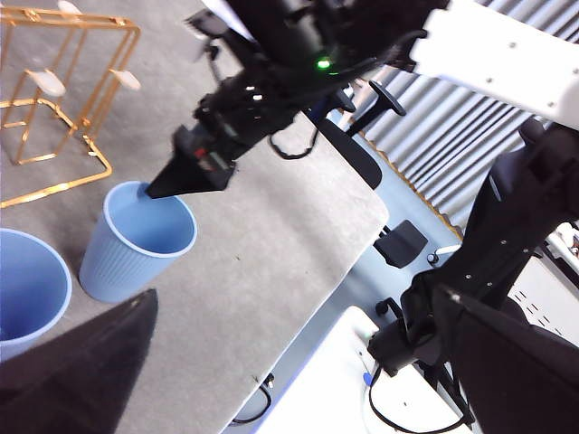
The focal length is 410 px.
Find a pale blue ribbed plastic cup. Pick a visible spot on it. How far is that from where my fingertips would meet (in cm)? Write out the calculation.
Where the fingertips would meet: pixel (296, 300), depth ~ 13.3 cm
Pale blue ribbed plastic cup: pixel (141, 232), depth ~ 41.4 cm
Forward = object depth - fingertip depth = 41.4 - 13.3 = 28.1 cm
Right of the fingertips ~ -15.6 cm
Down from the fingertips ~ -1.1 cm
Straight-line distance = sqrt(forward**2 + right**2 + down**2) = sqrt(28.1**2 + (-15.6)**2 + (-1.1)**2) = 32.2 cm
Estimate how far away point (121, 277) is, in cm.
37.4
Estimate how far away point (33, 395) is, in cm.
7.8
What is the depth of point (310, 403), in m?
0.49
